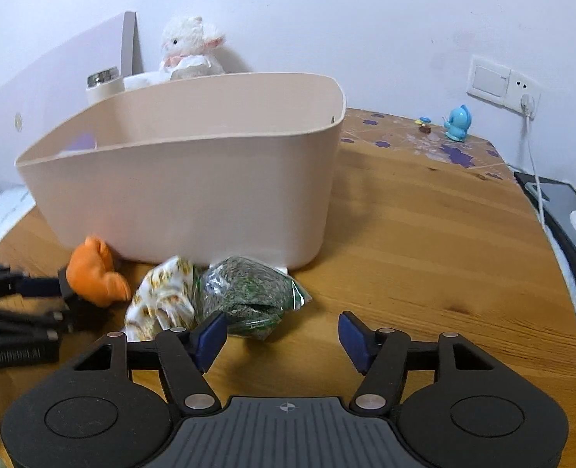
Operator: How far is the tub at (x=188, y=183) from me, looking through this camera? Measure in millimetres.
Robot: Approximately 164 millimetres.
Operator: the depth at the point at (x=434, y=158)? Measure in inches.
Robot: Close to 16 inches.
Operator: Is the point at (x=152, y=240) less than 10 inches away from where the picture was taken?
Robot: Yes.
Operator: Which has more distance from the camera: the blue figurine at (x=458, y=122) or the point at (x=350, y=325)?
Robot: Farther: the blue figurine at (x=458, y=122)
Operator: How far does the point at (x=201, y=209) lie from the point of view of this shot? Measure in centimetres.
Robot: Approximately 18 centimetres.
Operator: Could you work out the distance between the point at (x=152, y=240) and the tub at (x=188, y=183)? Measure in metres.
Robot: approx 0.07 metres
